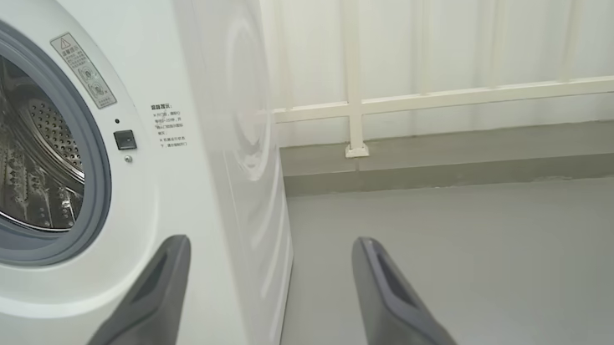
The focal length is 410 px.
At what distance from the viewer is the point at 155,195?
1.521 ft

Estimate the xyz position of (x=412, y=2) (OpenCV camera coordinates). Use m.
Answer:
(0.299, -0.489, 1.284)

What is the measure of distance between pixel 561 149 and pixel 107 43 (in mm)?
1278

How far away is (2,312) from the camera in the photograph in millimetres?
544

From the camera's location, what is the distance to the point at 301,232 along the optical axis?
1136mm

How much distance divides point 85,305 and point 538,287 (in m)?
0.832

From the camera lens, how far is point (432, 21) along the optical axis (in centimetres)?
129.4

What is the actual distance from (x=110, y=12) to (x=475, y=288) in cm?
80.9

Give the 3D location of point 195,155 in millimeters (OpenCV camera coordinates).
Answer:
(-119, -18, 428)

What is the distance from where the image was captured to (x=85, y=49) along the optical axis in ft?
1.343

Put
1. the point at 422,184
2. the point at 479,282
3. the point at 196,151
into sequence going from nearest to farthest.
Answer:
the point at 196,151, the point at 479,282, the point at 422,184

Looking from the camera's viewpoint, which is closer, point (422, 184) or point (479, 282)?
point (479, 282)

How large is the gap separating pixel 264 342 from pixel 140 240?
249 millimetres

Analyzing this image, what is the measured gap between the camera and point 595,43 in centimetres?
127.2

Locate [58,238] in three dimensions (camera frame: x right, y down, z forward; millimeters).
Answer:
(-338, 88, 516)

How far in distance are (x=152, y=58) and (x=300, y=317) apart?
1.980ft

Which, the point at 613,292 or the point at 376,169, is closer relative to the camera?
the point at 613,292

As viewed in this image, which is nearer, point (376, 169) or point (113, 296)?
point (113, 296)

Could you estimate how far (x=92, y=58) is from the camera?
0.413 m

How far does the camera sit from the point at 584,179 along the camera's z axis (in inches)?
48.99

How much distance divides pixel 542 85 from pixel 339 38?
0.603m

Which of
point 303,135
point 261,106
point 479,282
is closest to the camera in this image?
point 261,106

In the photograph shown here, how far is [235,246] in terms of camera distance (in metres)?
0.501
